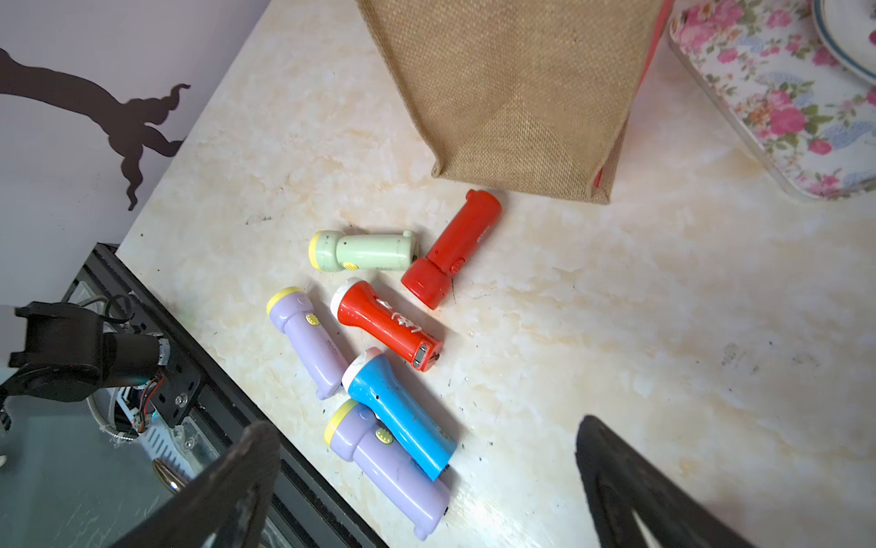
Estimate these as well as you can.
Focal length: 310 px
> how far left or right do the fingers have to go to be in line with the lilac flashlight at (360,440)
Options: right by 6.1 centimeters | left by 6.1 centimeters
left by 6.1 centimeters
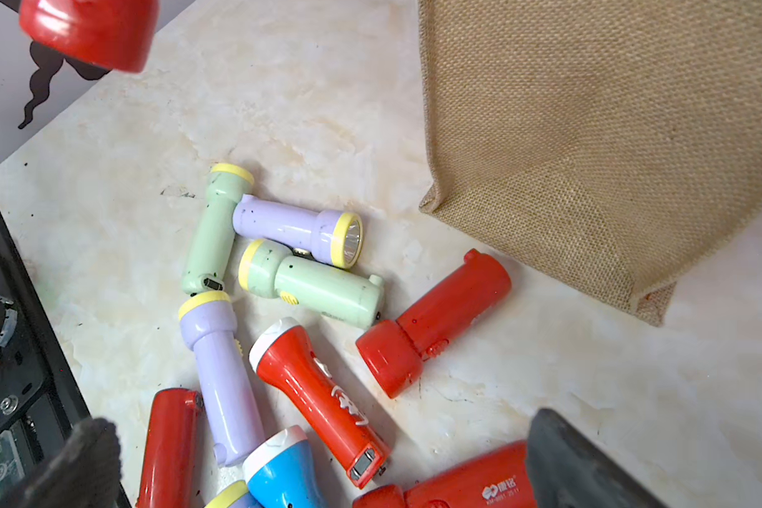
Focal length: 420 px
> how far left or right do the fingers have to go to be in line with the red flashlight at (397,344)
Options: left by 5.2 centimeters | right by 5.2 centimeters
right by 5.2 centimeters
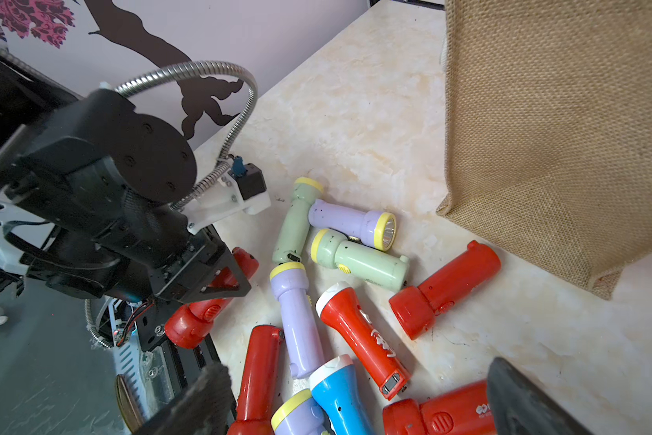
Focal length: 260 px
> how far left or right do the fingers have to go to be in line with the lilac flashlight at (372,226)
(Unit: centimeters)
right by 1.4 centimeters
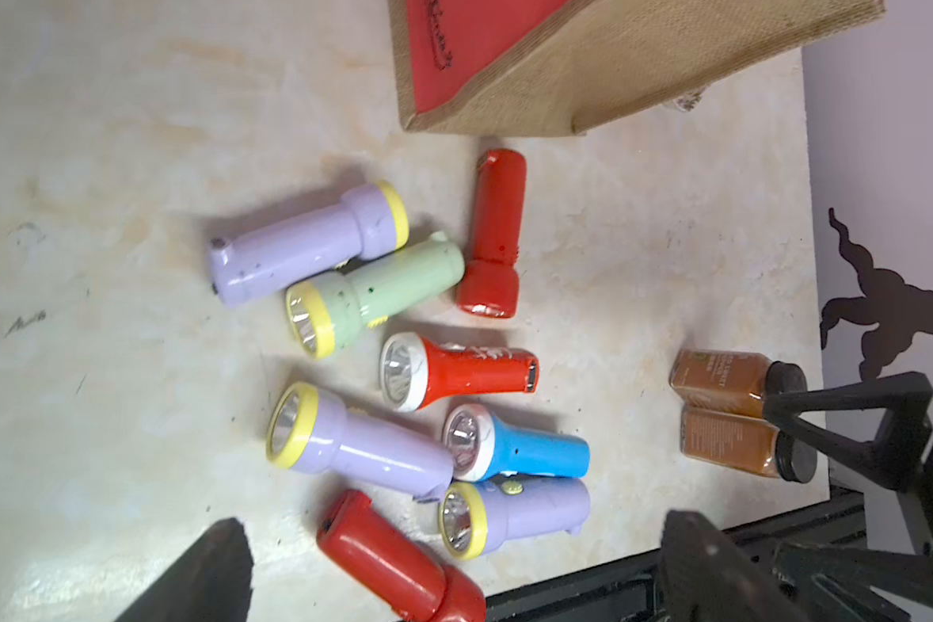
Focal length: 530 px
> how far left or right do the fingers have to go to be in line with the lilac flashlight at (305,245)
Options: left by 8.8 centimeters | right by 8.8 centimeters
left by 8.8 centimeters
